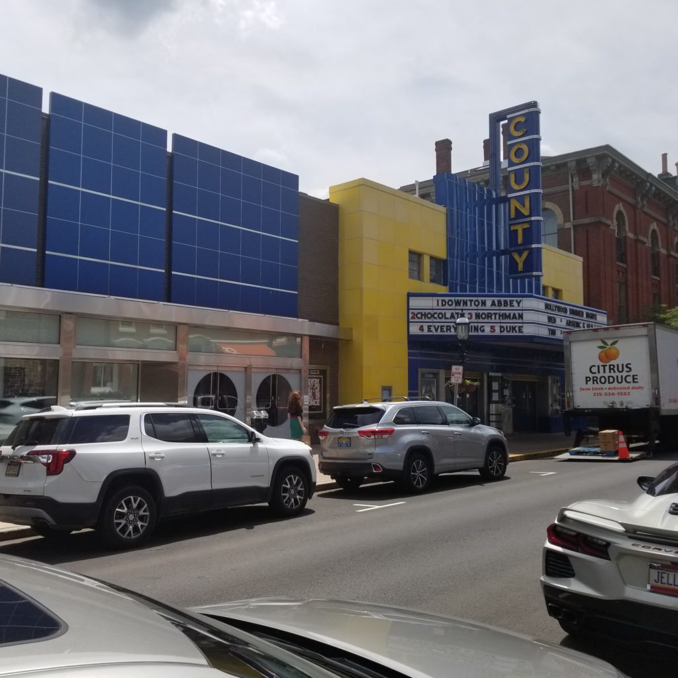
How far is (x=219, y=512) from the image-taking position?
37.7 ft

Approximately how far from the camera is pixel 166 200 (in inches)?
709

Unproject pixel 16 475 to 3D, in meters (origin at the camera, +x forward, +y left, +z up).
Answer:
(8.59, 3.89, -1.65)

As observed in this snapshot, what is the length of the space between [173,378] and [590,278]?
26.3 metres

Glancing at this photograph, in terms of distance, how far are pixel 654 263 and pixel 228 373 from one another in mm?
34463

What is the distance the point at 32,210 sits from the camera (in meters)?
15.3

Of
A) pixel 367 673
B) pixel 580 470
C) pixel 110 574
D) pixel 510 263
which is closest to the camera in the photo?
pixel 367 673

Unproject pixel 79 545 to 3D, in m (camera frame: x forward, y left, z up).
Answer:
(9.16, 3.35, -2.67)

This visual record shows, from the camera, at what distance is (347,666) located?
2.60 metres

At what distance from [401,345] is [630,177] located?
78.4ft

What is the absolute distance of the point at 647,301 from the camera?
42.4 meters

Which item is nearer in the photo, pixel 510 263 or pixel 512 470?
pixel 512 470

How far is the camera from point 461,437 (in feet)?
46.9

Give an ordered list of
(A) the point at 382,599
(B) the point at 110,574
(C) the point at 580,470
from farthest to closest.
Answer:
1. (C) the point at 580,470
2. (B) the point at 110,574
3. (A) the point at 382,599

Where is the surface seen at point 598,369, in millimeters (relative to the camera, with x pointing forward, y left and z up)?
(21047, -7697, -892)

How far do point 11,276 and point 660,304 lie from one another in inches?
1535

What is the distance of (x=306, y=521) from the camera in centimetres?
1062

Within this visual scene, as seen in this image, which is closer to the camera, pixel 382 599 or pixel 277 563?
pixel 382 599

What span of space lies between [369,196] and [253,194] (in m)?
4.32

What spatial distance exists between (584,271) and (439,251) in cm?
1514

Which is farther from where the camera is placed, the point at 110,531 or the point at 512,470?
the point at 512,470

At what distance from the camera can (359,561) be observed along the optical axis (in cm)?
777

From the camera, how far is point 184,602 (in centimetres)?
627
